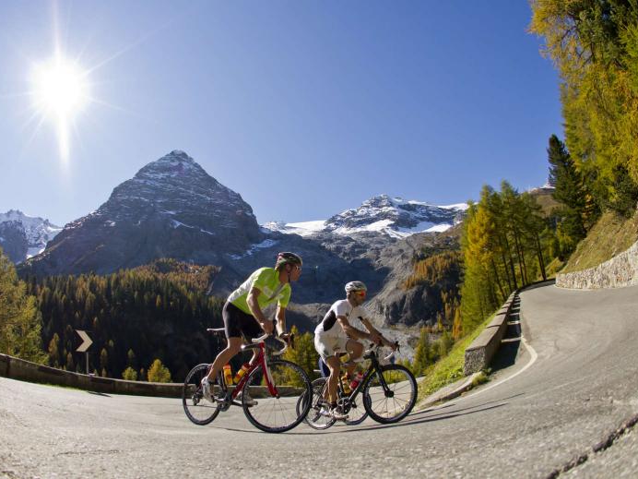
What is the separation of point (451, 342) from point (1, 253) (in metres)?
67.7

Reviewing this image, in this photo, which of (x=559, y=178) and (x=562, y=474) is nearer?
(x=562, y=474)

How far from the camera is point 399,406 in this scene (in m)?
6.11

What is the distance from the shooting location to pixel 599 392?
338 cm

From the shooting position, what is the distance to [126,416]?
280 inches

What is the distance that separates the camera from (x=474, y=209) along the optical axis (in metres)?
45.1

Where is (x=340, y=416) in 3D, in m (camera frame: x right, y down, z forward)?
(0.30, 2.50, 5.94)

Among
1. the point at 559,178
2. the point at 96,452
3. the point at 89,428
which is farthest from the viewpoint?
the point at 559,178

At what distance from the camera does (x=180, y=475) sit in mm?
2643

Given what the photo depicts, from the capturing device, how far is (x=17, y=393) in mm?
7891

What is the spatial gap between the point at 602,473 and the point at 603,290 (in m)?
21.1

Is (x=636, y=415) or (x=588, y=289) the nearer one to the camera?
(x=636, y=415)

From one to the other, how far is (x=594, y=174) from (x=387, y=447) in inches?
1966

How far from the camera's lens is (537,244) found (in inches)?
1908

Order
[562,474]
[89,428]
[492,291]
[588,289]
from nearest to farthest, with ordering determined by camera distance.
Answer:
[562,474], [89,428], [588,289], [492,291]

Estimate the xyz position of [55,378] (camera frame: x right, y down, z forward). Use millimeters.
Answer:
(-9338, 4938, 14518)

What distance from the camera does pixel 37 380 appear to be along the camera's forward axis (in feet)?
45.1

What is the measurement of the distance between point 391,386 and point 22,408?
5299 mm

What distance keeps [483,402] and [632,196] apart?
2422cm

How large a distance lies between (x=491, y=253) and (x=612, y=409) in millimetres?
40443

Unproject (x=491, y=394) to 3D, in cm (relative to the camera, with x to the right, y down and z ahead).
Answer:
(237, 213, 587)

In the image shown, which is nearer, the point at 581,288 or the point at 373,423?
the point at 373,423

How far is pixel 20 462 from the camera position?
2669 mm
